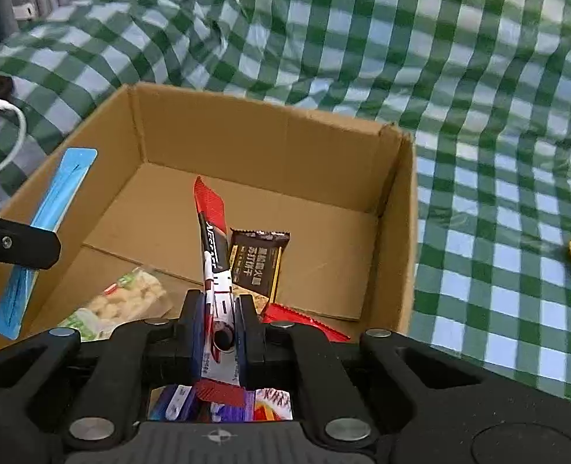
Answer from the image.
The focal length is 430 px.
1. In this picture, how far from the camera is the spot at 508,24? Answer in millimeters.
494 mm
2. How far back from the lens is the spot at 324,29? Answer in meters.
0.589 m
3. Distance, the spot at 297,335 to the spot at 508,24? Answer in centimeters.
58.9 cm
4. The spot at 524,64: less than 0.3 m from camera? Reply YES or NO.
NO
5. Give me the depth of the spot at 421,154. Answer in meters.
0.551 m
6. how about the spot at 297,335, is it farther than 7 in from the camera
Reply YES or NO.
NO
